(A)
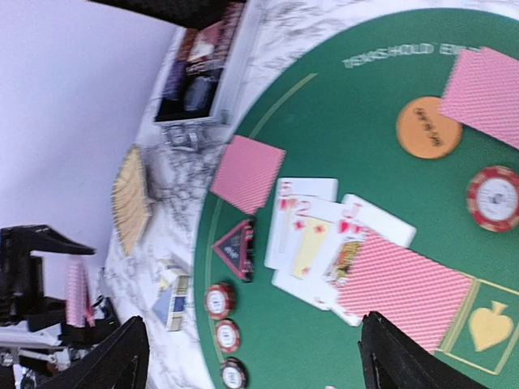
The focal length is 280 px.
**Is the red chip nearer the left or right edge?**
Right.

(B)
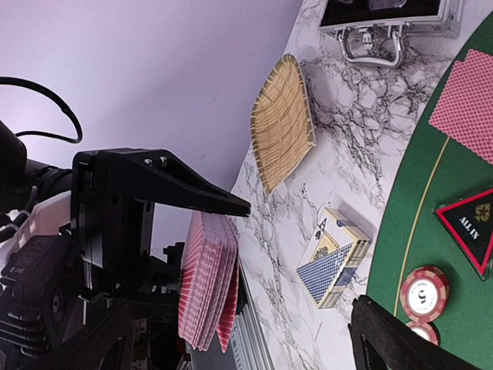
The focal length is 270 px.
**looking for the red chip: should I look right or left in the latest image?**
Right.

